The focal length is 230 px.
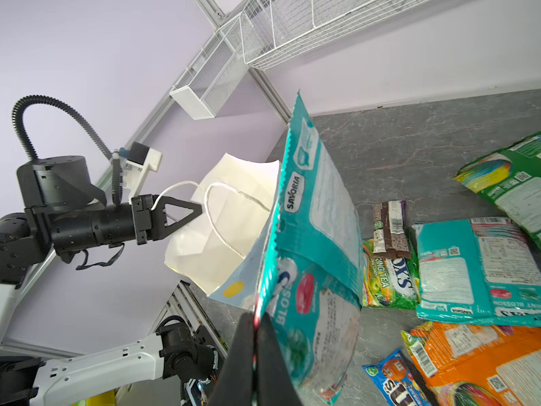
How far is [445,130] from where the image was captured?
1.643 feet

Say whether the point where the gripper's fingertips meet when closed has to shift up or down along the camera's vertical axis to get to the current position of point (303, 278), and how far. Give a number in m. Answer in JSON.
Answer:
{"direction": "up", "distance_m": 0.017}

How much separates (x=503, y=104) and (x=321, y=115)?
441 millimetres

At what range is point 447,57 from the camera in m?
0.50

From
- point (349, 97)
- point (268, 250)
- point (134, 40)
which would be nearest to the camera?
point (268, 250)

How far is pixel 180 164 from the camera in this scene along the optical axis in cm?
71.4

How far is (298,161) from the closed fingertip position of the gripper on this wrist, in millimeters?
72

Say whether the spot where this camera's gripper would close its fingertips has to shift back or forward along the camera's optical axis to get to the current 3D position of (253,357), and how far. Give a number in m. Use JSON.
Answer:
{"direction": "back", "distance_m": 0.024}

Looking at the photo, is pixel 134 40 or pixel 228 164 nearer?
pixel 228 164

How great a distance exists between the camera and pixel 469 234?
0.36m

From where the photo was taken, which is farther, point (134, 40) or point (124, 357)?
point (134, 40)

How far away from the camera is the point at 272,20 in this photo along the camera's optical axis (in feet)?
2.03

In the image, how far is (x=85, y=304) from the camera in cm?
62.2

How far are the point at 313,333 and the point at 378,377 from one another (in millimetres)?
326

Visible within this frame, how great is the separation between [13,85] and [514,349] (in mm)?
957

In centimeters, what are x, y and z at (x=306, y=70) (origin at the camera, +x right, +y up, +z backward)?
(11.1, 39.4, -72.1)

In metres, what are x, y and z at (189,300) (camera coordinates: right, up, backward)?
(-0.259, -0.291, -0.717)

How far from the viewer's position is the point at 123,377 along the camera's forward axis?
408 millimetres

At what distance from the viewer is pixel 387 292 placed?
1.262 feet

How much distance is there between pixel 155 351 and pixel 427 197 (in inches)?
23.30

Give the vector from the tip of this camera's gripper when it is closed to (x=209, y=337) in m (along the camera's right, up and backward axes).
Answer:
(-0.151, -0.278, -0.495)

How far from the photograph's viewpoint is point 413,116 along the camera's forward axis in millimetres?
567

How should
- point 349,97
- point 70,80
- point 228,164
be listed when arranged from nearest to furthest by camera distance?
point 228,164
point 70,80
point 349,97

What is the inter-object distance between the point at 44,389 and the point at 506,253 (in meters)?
0.69

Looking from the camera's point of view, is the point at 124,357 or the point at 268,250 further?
the point at 124,357

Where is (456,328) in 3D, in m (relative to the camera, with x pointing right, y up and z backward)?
(0.241, -0.153, -0.322)

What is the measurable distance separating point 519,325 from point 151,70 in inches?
33.88
